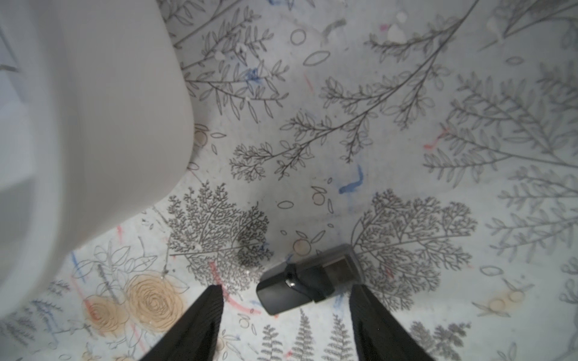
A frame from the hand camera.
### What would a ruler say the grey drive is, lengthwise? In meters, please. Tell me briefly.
That's around 0.054 m.

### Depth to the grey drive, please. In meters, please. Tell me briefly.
Looks like 0.098 m.

